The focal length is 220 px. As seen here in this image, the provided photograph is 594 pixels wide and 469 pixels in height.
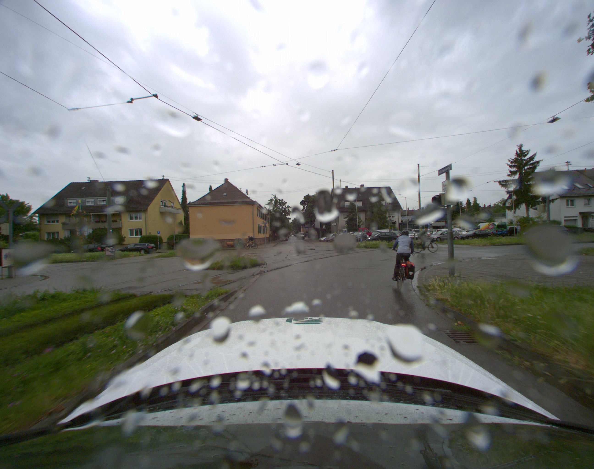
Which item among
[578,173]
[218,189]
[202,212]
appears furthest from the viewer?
[578,173]

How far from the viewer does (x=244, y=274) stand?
347 inches

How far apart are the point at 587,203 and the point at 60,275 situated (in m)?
68.2

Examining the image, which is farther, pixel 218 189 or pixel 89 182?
pixel 89 182

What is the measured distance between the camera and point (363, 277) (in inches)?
303

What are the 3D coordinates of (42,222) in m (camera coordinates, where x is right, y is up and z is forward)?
(-44.41, 1.78, 38.12)

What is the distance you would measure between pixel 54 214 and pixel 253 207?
1379 inches

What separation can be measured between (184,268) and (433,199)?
11584mm

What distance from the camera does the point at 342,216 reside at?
55188mm

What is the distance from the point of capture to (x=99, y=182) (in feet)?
144

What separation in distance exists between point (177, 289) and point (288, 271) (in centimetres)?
424

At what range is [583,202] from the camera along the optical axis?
38054 mm

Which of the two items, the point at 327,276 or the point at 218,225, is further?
the point at 218,225

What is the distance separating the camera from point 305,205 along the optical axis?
5819 centimetres

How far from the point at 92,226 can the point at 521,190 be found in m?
71.9

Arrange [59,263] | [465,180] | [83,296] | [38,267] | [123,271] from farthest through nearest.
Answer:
[59,263] > [38,267] > [123,271] > [465,180] > [83,296]

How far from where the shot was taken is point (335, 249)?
20.3 metres

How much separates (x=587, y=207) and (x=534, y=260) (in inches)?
1869

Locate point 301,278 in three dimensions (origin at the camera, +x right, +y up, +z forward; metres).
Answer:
(0.02, -1.56, 7.79)

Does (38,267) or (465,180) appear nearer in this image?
(465,180)

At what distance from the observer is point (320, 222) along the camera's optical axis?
48942mm

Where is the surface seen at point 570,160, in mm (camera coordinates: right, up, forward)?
(53341, 14183, 43959)

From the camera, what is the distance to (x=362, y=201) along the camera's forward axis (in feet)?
182
